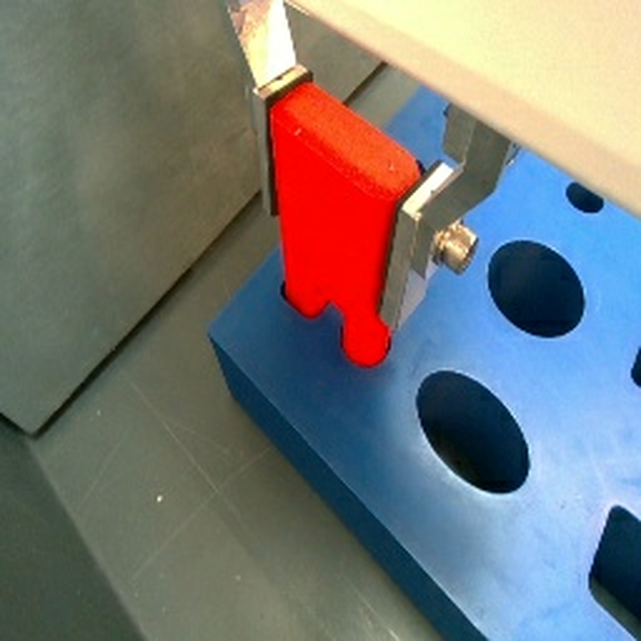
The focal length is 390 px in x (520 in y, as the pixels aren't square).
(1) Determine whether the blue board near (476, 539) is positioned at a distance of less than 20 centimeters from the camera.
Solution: yes
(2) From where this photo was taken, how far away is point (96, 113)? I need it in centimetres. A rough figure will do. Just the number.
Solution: 23
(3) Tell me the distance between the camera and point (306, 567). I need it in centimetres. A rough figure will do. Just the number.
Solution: 19
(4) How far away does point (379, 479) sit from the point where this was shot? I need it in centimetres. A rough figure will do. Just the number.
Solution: 15
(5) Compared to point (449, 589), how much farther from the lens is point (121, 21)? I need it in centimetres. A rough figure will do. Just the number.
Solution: 10
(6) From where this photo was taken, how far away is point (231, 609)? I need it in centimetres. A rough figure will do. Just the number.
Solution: 18
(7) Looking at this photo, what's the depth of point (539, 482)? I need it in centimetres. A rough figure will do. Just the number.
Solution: 15
